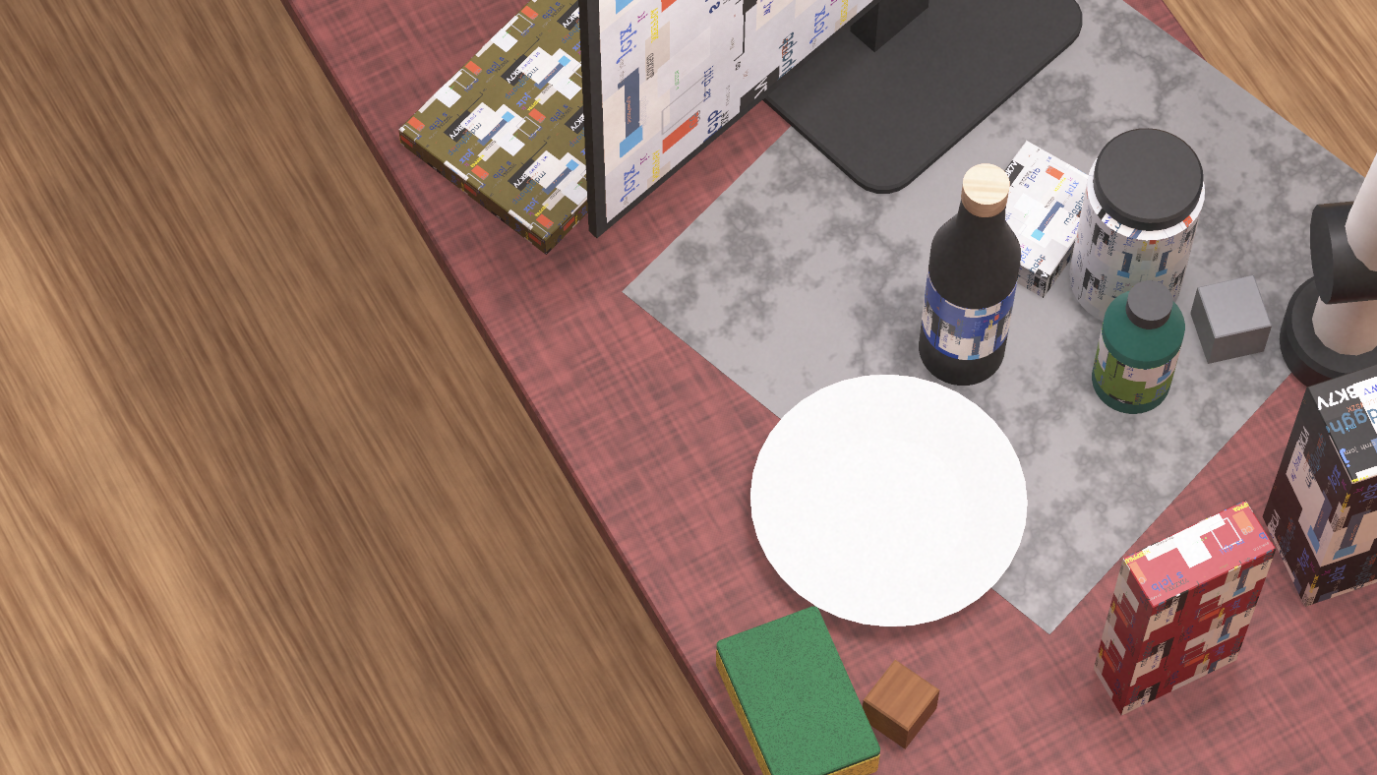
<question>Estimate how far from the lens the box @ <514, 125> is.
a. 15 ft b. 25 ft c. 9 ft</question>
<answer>c.</answer>
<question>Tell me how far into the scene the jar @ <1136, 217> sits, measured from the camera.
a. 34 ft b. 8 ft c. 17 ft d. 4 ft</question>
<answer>b.</answer>
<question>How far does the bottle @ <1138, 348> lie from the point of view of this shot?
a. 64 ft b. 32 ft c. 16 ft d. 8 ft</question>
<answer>d.</answer>
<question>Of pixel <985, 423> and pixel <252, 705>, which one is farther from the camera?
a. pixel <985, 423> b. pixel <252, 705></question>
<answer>b.</answer>
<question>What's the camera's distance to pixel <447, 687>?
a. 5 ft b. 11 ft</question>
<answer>b.</answer>
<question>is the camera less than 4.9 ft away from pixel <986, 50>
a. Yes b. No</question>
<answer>b.</answer>
